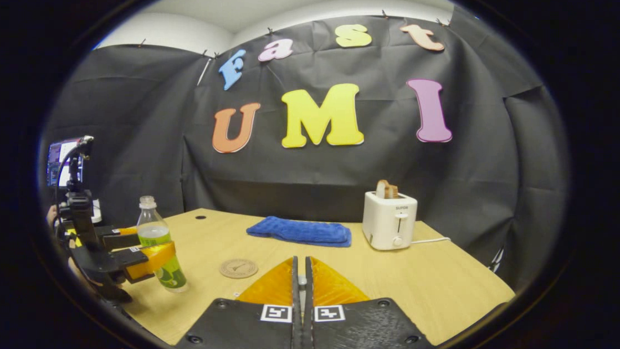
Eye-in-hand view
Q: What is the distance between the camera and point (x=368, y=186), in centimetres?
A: 64.1 cm
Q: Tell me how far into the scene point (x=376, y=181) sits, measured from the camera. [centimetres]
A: 63.3 cm
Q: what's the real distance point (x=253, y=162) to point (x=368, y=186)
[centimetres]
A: 50.8 cm
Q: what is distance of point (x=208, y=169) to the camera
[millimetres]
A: 840 mm
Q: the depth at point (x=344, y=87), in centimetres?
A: 67.9 cm
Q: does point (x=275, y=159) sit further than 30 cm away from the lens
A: yes
